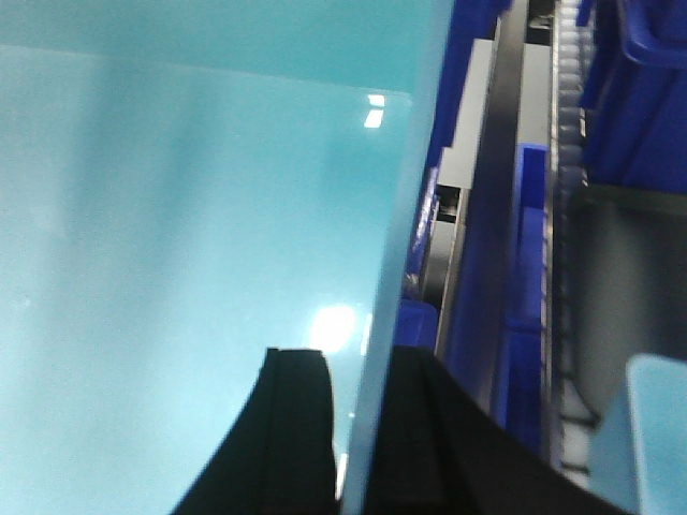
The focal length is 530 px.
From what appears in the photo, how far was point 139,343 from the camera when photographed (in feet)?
0.67

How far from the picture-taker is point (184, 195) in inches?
8.31

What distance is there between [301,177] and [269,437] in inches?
5.34

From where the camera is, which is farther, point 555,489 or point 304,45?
point 304,45

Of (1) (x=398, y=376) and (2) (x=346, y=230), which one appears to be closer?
(1) (x=398, y=376)

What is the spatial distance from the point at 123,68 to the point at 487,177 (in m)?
0.40

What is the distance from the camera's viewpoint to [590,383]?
1.333ft

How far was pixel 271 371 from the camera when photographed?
0.332 ft

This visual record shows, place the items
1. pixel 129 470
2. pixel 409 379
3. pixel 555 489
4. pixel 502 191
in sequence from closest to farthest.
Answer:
pixel 555 489
pixel 409 379
pixel 129 470
pixel 502 191

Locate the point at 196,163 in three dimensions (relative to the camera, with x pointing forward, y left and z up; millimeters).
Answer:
(212, 58, 31)

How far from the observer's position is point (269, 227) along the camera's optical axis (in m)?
0.20

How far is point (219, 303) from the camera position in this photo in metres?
0.20

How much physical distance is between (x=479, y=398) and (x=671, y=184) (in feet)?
0.91

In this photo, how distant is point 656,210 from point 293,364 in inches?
19.81

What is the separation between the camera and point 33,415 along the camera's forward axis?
19.9 centimetres

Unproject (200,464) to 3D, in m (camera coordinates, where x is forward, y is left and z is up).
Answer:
(0.199, 0.053, -0.084)

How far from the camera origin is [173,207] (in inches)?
8.28

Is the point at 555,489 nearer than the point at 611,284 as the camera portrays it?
Yes

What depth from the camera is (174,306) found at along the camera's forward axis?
0.20m

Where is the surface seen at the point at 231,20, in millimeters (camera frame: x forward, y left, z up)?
(214, 45, 88)

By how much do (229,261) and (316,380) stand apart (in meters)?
0.11

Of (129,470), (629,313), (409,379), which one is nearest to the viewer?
(409,379)

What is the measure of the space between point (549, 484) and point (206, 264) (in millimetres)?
159
